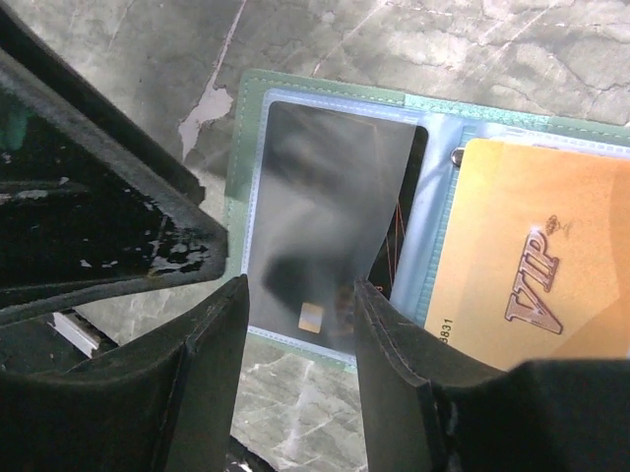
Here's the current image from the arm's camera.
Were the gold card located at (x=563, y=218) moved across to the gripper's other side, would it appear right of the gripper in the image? no
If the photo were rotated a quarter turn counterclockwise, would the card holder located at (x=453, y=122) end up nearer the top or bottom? top
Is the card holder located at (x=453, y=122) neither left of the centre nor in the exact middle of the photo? yes
